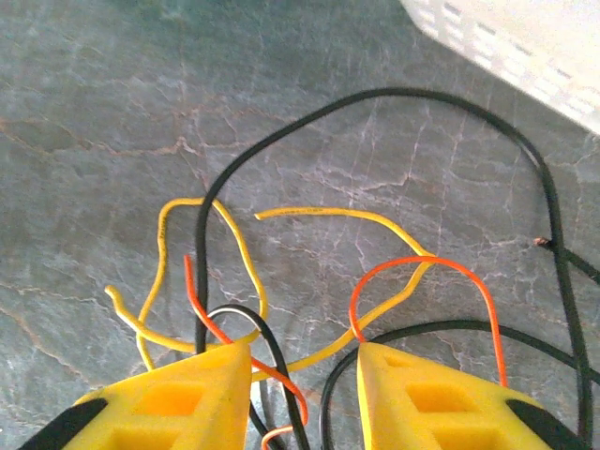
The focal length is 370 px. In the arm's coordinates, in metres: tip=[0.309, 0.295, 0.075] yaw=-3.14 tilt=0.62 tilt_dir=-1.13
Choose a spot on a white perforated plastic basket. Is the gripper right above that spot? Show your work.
White perforated plastic basket: pixel (538, 44)
Where the gripper would land: (346, 323)
Error right in the image ~ 0.055 m
Error up in the image ~ 0.072 m
Image right, in the arm's axes = (cos(yaw), sin(yaw)) = (cos(-3.14), sin(-3.14)) = (-1.000, -0.002)
Image up, in the arm's axes = (-sin(yaw), cos(yaw)) = (0.002, -1.000)
Move = error right * image right + error up * image up = 0.055 * (-1.000, -0.002) + 0.072 * (0.002, -1.000) = (-0.055, -0.072) m
Goal = tip + move = (0.309, 0.295) + (-0.055, -0.072) = (0.254, 0.223) m
Length of the move = sqrt((-0.055)**2 + (-0.072)**2) = 0.091 m
Lined up (within 0.02 m)? 0.091 >= 0.02, so no
